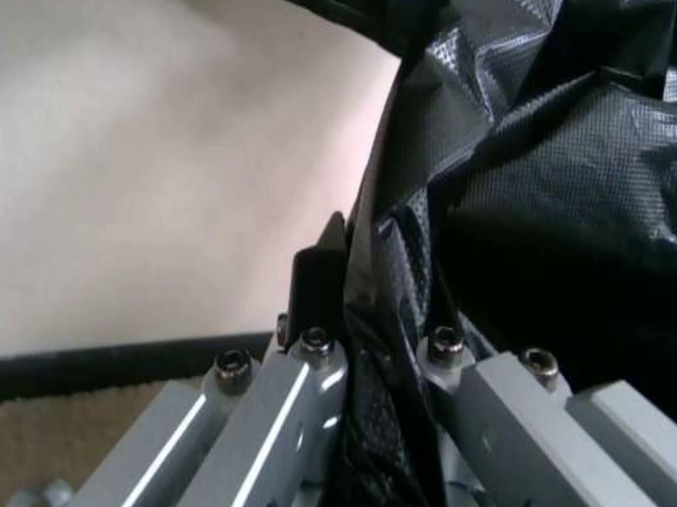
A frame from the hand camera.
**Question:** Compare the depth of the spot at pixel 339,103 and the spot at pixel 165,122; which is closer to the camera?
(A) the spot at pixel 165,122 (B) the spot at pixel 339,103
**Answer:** (A)

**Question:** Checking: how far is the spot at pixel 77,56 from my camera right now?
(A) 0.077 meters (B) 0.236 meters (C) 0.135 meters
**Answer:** (B)

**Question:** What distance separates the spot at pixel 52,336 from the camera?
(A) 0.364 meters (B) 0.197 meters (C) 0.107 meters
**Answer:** (A)

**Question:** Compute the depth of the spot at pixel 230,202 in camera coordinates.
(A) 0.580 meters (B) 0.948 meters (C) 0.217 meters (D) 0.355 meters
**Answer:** (D)

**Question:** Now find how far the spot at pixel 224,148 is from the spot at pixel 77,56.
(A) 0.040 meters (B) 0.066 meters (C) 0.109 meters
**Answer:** (C)

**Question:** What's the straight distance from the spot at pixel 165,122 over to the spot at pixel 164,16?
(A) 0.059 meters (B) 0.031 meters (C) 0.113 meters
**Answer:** (A)

